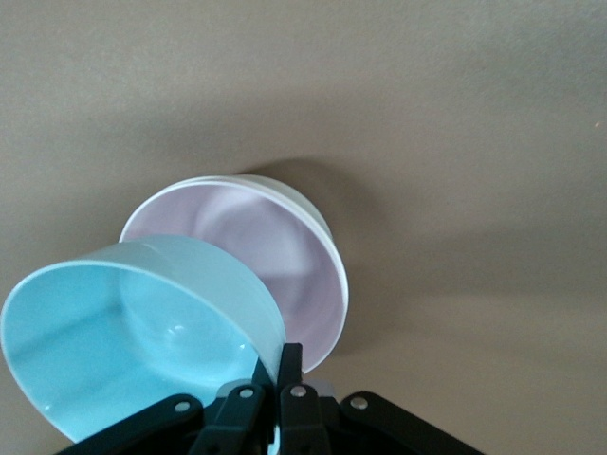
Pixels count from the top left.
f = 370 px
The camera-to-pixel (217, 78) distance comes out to 190 mm.
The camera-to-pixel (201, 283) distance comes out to 125 mm.
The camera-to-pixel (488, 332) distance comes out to 221 mm.
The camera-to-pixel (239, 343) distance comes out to 167 mm.
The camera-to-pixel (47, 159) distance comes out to 227 mm.
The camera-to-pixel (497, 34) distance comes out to 161 mm.
